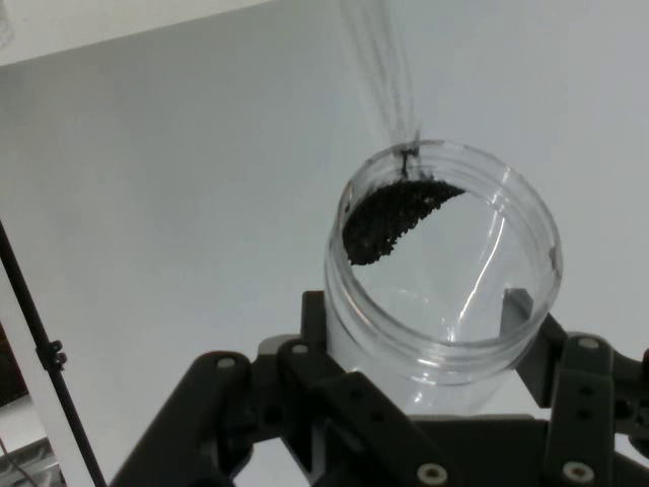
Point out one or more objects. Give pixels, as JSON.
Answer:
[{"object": "jar", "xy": [446, 304]}]

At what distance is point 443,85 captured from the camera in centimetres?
94.3

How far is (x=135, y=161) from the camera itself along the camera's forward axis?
104.4cm

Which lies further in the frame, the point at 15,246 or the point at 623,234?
the point at 15,246

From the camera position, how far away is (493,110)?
0.92 metres

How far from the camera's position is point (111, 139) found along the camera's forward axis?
3.396 ft

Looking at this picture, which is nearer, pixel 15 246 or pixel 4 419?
pixel 15 246

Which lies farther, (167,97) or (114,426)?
(114,426)

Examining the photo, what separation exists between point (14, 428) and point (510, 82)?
6.038 ft

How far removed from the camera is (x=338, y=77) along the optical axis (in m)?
1.03

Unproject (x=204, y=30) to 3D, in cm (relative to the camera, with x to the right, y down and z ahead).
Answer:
(-19.9, -34.7, 101.2)

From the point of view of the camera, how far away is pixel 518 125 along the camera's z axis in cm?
90.6

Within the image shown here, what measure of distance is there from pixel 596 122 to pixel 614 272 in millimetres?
233

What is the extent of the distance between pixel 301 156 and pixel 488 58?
341 mm

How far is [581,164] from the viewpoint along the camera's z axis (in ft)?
2.93

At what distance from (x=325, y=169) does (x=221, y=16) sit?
0.30m

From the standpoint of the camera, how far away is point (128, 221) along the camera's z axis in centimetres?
106.1

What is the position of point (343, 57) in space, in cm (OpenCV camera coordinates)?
(2.9, -30.9, 102.5)
